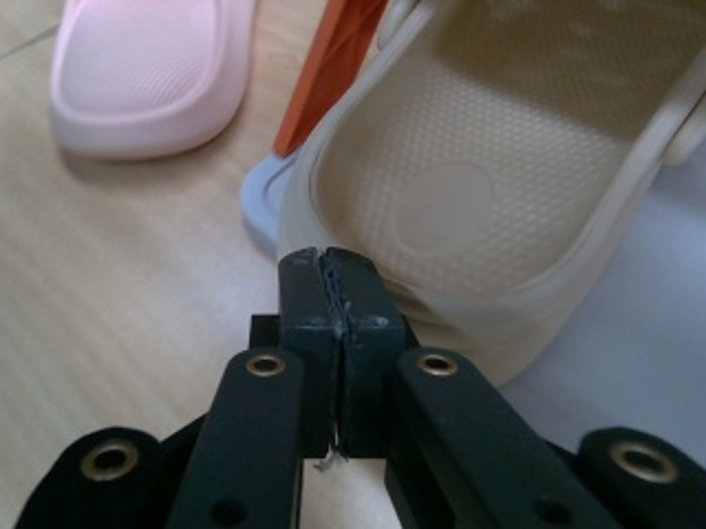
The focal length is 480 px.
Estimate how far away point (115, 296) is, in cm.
17.9
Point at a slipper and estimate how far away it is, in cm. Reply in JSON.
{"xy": [148, 71], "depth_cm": 20.4}
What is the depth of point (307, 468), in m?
0.142
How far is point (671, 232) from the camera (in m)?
0.166
